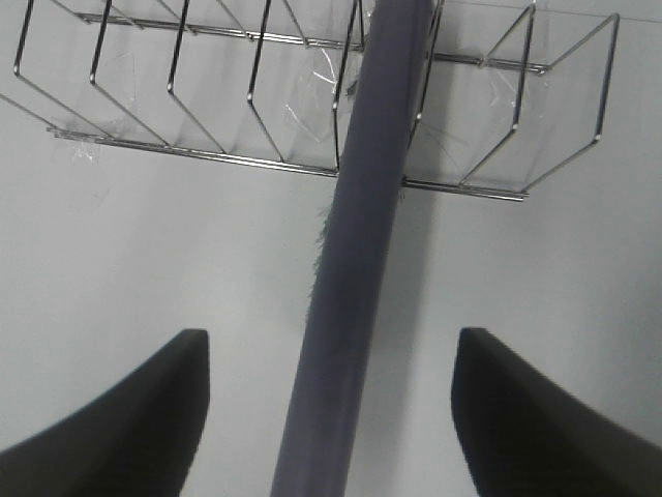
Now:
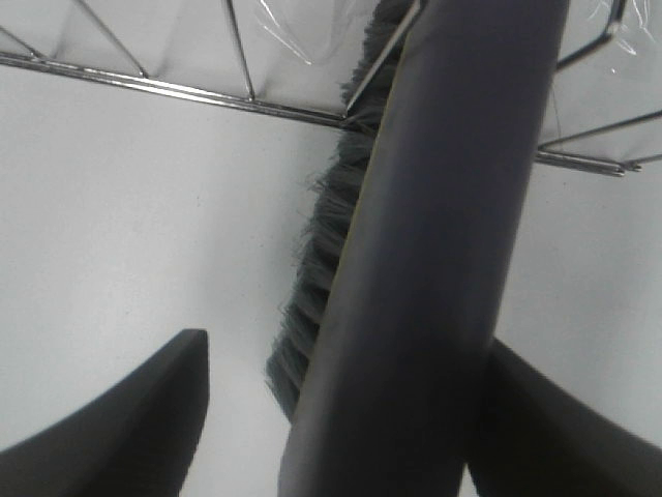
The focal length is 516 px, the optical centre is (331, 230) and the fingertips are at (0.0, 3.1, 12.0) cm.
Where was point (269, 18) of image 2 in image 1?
[293, 117]
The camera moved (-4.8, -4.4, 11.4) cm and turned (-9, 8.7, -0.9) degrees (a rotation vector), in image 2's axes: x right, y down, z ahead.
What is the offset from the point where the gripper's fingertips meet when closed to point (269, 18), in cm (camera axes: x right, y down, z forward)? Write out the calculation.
Same point in image 1: (293, 117)
Lens distortion: small
With the camera's turn undone = (293, 117) rotated by (9, -8.7, 0.9) degrees = (211, 23)
Parallax in x = 211 - 269 = -58 px
Pixels from centre = 211 - 331 = -120 px
Depth = (focal length · move right - pixels from centre · move ahead) / parallax = (516 · (-4.8) - (-120) · 11.4) / (-58) = (-2476.8 - (-1368)) / (-58) = -1108.8 / (-58) = 19.1 cm
Right of the camera = (x - centre x) · depth / focal length = (269 - 331) · 19.1 / 516 = -2.3 cm
Down from the camera = (y - centre y) · depth / focal length = (18 - 230) · 19.1 / 516 = -7.8 cm
From the fingertips = (right, down, depth) - fingertips = (-2.3, -7.8, 19.1) - (0.0, 3.1, 12.0) = (-2.3, -10.9, 7.1) cm
Between the fingers? no
